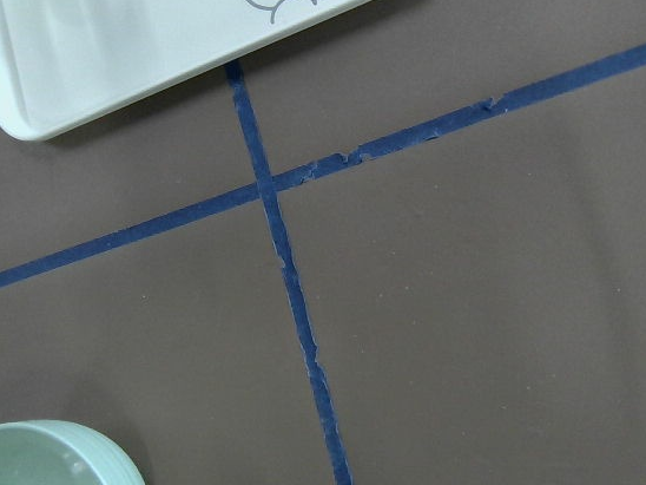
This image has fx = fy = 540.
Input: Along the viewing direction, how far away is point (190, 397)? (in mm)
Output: 335
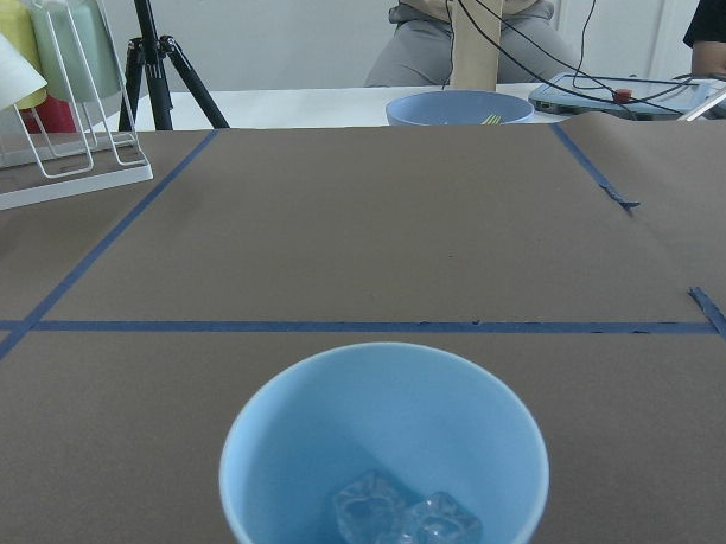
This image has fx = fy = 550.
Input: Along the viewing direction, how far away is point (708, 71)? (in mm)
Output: 1482
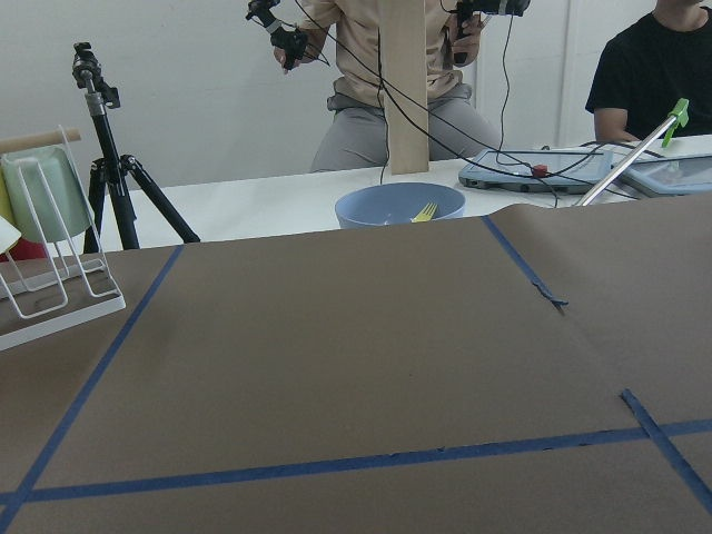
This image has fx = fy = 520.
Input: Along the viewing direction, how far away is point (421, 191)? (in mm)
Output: 850
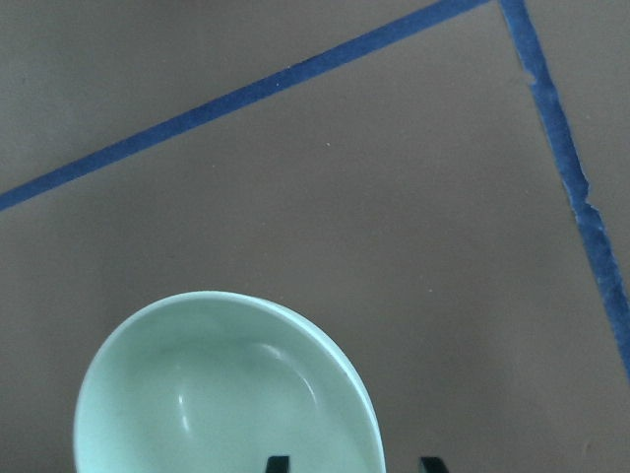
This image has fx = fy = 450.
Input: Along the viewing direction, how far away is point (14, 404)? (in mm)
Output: 280
